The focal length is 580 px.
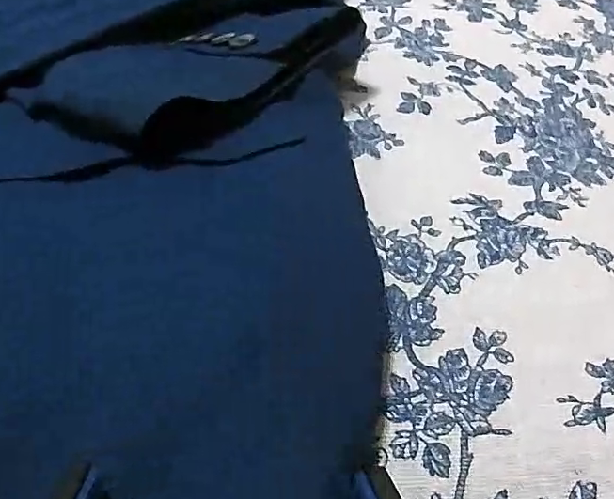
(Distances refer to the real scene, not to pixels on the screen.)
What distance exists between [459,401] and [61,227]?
132mm

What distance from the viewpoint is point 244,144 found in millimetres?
207

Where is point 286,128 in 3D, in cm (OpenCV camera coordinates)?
(-0.7, -4.6, 21.5)

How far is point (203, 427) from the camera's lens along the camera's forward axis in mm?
124

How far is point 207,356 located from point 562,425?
87mm

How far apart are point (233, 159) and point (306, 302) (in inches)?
2.90

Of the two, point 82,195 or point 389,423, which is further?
point 82,195

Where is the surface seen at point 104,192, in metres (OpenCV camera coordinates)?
(-0.069, -0.021, 0.191)

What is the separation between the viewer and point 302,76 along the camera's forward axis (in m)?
0.247

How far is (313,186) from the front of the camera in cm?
18.7

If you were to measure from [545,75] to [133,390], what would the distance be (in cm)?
25.5

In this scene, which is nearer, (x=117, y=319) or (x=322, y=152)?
(x=117, y=319)

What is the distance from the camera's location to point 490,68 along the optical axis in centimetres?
28.1

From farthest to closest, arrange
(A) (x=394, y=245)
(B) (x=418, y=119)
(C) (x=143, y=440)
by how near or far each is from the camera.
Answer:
(B) (x=418, y=119) > (A) (x=394, y=245) > (C) (x=143, y=440)

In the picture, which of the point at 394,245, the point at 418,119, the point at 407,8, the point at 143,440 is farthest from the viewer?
the point at 407,8

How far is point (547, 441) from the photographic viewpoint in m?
0.118

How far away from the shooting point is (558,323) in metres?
0.145

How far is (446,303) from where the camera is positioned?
0.154m

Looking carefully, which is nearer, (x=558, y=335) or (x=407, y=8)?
(x=558, y=335)

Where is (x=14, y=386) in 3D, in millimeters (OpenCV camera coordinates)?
(-75, 34, 132)

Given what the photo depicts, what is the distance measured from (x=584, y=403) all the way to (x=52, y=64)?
260mm

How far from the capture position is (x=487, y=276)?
161mm
